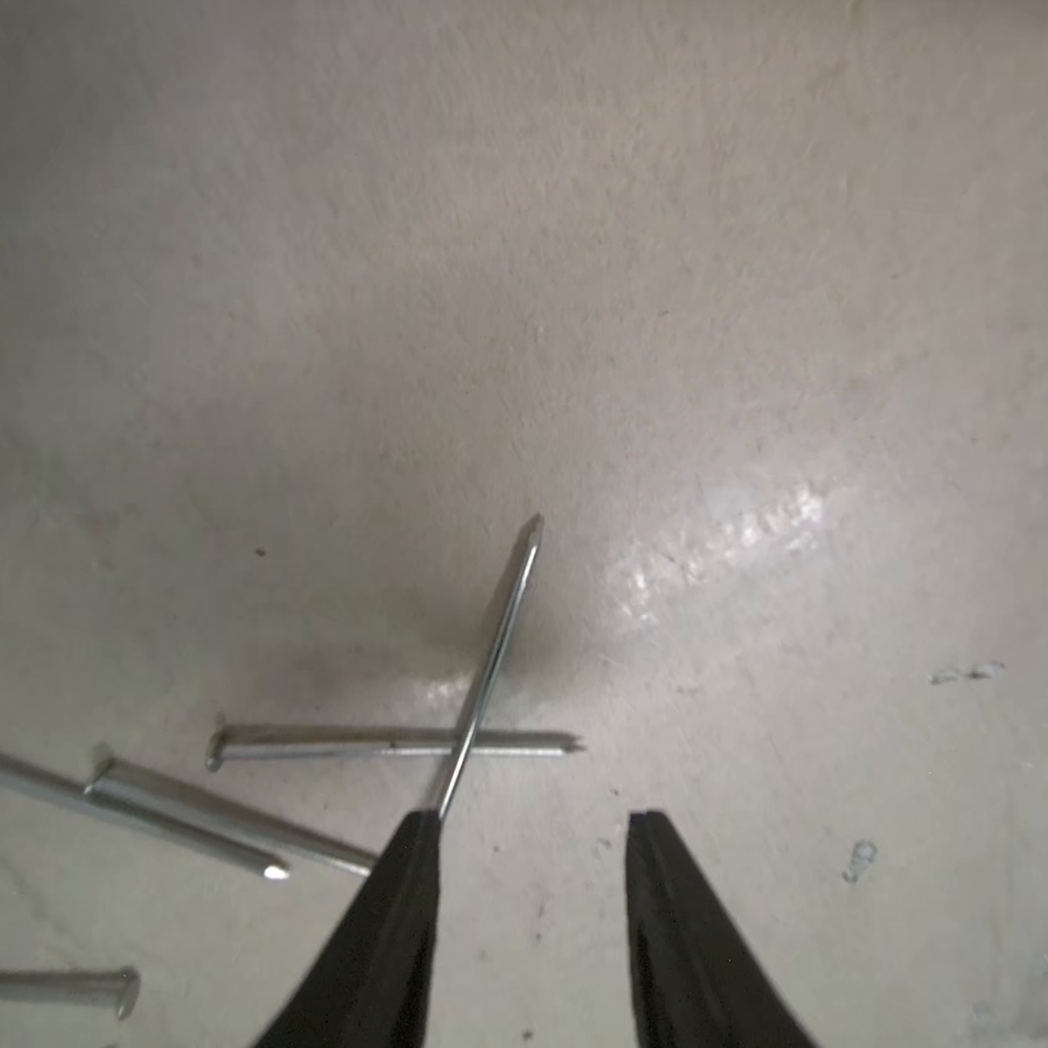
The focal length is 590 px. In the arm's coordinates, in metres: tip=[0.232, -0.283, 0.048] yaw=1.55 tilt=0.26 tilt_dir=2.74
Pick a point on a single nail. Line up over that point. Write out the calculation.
Single nail: pixel (495, 653)
Spot straight below the gripper: (535, 736)
Gap right in the picture ≈ -0.008 m
Gap up in the picture ≈ 0.019 m
Picture right, in the arm's axes = (cos(yaw), sin(yaw)) = (cos(1.55), sin(1.55)) = (0.021, 1.000)
Picture up, in the arm's axes = (-sin(yaw), cos(yaw)) = (-1.000, 0.021)
Move = gap right × picture right + gap up × picture up = -0.008 × (0.021, 1.000) + 0.019 × (-1.000, 0.021) = (-0.019, -0.008) m
New position = tip + move = (0.232, -0.283) + (-0.019, -0.008) = (0.213, -0.291) m
Length of the move = √((-0.019)² + (-0.008)²) = 0.021 m
Already lined up (within 0.02 m)? 0.021 ≥ 0.02, so no
